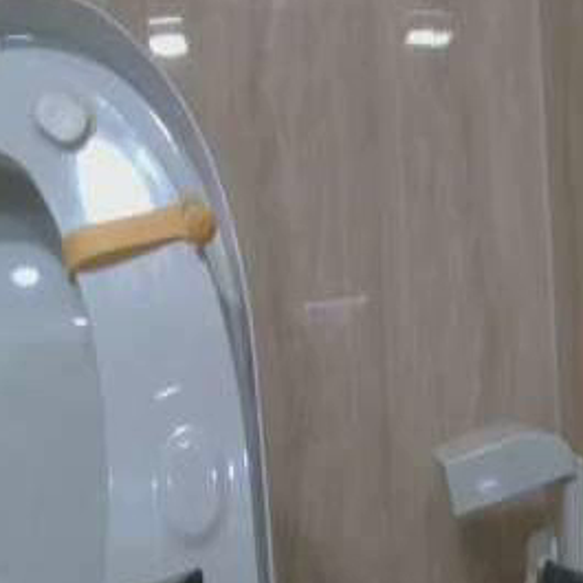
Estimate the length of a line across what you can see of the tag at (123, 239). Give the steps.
Physical span ≈ 9.4 cm
Endpoints: (62, 254), (214, 219)
Apparent span = √((214 - 62)² + (254 - 219)²) = 156 px
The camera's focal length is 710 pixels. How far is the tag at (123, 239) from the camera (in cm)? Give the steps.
Depth = focal length × physical span / apparent span = 710 × 9.4 / 156 = 42.8 cm
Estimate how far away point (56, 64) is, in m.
0.491
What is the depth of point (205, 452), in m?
0.392
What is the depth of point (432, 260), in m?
0.754
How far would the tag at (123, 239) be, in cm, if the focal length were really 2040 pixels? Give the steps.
Depth = focal length × physical span / apparent span = 2040 × 9.4 / 156 = 122.9 cm
